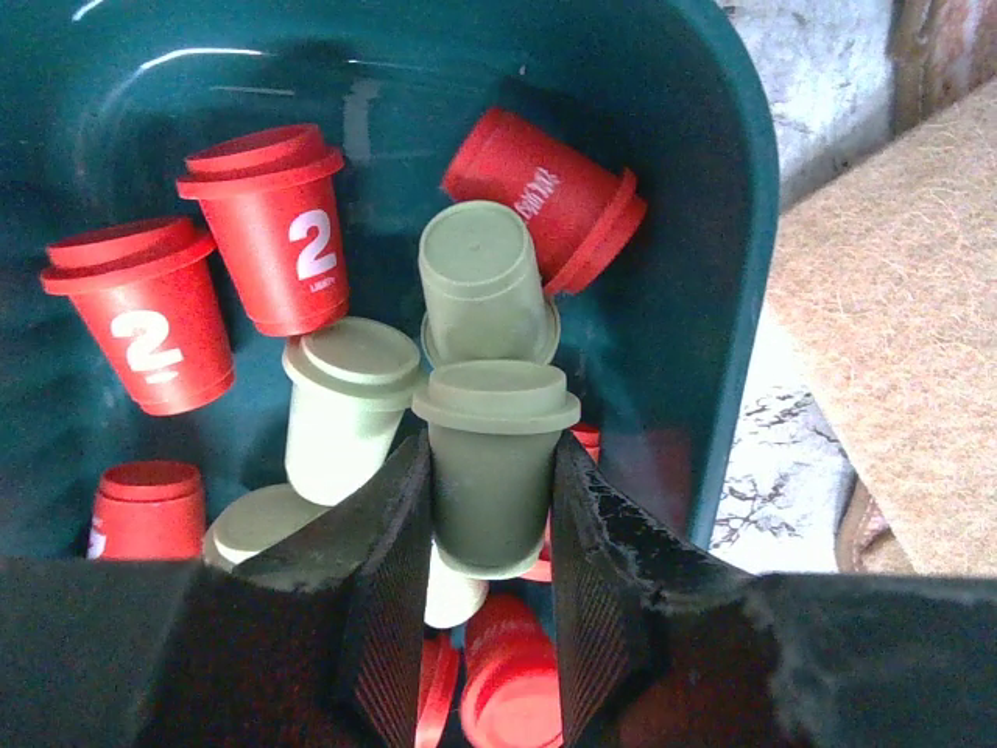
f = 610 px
Input: How far off are the gripper fingertips from the mint green capsule @ (489, 460)? (Unit: millimeters)
Output: ~23 millimetres
